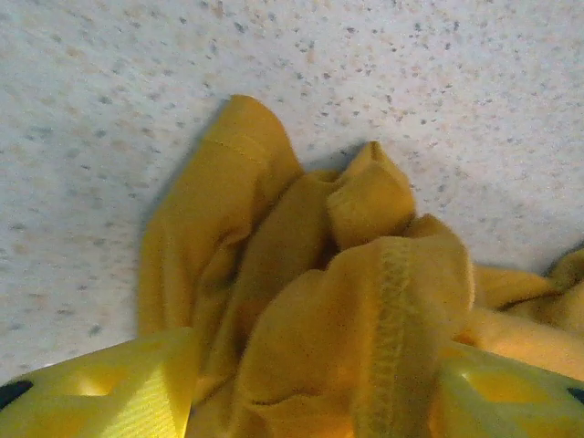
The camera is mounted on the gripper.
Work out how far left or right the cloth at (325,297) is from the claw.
Right 7 millimeters.
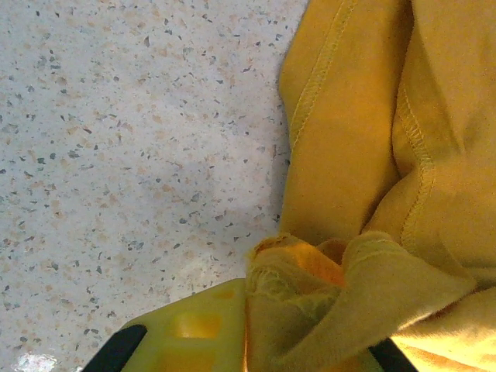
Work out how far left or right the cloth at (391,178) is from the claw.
Right 71 millimeters.
